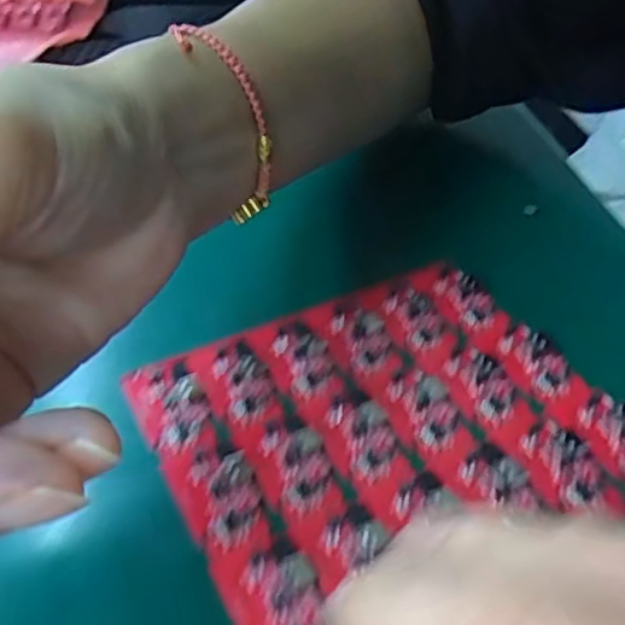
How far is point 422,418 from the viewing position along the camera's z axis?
22.1 cm

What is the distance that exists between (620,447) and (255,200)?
130 millimetres

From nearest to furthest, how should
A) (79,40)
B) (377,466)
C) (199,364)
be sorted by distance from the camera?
(377,466) < (199,364) < (79,40)

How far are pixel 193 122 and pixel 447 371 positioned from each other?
0.114m

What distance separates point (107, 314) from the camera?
0.168 m

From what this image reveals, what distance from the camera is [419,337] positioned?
9.81 inches

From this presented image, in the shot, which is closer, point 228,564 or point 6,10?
point 228,564

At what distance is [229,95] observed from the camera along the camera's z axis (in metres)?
0.199

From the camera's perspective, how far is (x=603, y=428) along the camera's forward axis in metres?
0.218

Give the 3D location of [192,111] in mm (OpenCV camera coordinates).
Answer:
(-31, -51, 183)

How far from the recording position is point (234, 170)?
0.207 metres

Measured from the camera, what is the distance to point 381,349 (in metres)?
0.245

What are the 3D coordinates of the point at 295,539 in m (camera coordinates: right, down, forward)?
(-0.005, 0.060, 0.187)

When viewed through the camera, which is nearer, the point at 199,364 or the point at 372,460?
the point at 372,460

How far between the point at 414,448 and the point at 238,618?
71mm

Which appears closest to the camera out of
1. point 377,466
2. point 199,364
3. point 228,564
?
point 228,564

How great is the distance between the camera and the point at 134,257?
0.163 metres

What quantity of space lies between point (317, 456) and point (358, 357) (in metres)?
0.044

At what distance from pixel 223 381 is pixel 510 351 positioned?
97 millimetres

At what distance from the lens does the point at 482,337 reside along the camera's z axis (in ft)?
0.818

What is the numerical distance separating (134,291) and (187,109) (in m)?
0.049

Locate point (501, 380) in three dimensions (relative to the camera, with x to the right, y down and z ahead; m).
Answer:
(0.060, 0.022, 0.233)

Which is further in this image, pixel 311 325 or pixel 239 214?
pixel 311 325
